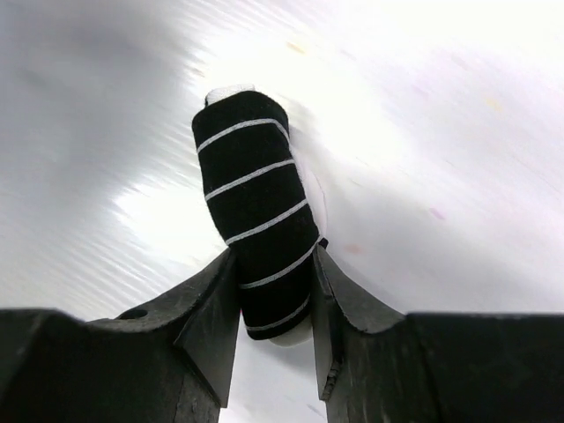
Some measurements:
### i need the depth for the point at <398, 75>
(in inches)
6.0 inches

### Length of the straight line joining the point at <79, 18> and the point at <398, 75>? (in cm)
14.4 centimeters

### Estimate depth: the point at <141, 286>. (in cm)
16.5 centimeters

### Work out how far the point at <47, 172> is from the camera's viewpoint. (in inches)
6.3 inches

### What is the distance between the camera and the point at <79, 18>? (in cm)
15.2 centimeters

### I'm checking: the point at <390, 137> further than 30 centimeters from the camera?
no

